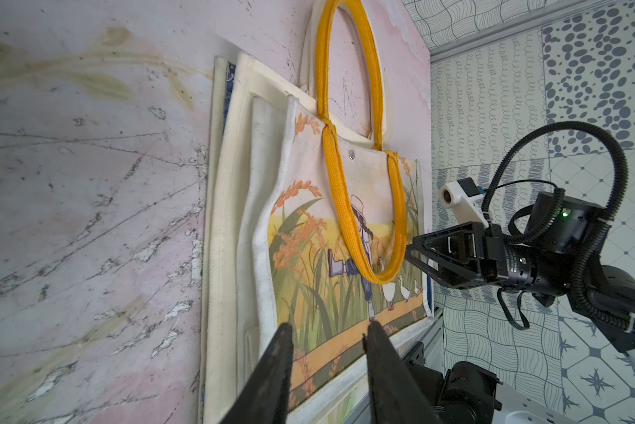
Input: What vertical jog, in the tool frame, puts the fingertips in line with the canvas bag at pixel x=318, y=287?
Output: Down by 92mm.
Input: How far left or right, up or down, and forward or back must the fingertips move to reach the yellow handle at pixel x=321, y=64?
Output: Left by 10mm / up by 84mm / forward by 237mm.
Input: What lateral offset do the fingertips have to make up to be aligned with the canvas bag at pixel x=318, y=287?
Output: Left by 12mm.
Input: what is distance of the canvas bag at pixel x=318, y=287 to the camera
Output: 237mm.
